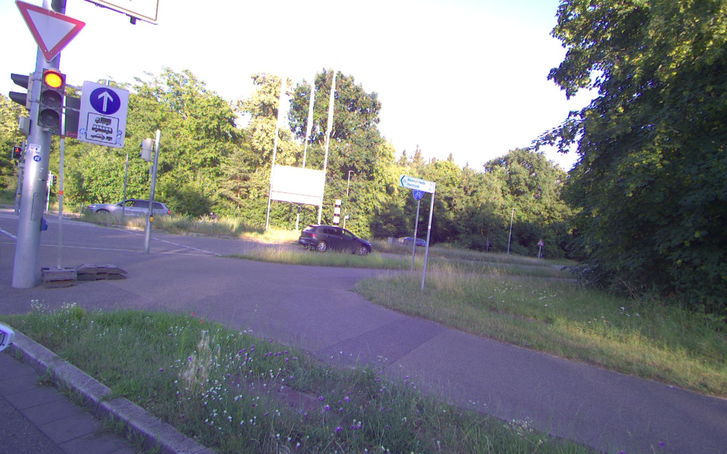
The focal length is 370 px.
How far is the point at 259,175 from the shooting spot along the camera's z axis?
46.0 meters

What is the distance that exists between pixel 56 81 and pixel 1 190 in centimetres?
5166

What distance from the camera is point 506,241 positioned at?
69611mm

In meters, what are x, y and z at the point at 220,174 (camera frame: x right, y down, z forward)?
(-18.94, -7.96, 49.03)

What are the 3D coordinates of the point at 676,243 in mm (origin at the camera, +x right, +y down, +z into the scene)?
(6618, 125, 7930)

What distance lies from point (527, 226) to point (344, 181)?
39756 mm

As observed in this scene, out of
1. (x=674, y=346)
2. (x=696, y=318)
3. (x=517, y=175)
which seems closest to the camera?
(x=674, y=346)

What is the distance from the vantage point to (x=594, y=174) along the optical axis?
29.6 feet

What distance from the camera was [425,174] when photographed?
7192 centimetres

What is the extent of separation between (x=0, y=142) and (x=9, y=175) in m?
4.31

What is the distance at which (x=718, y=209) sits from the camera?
281 inches

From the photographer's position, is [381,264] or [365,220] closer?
[381,264]

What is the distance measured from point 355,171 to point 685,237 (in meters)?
44.3

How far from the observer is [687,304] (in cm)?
834

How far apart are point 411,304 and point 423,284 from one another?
8.07 ft

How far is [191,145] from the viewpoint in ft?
161

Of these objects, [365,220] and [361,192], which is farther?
[361,192]

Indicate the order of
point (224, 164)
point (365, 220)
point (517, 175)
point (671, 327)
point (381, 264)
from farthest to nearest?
point (517, 175) > point (365, 220) > point (224, 164) > point (381, 264) > point (671, 327)

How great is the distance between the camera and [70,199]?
40737 millimetres

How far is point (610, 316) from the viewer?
7790 mm

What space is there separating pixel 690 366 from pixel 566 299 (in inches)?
182

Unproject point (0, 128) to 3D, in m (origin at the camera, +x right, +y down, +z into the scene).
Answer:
(-46.80, -13.44, 47.98)

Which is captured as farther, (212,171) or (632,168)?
(212,171)
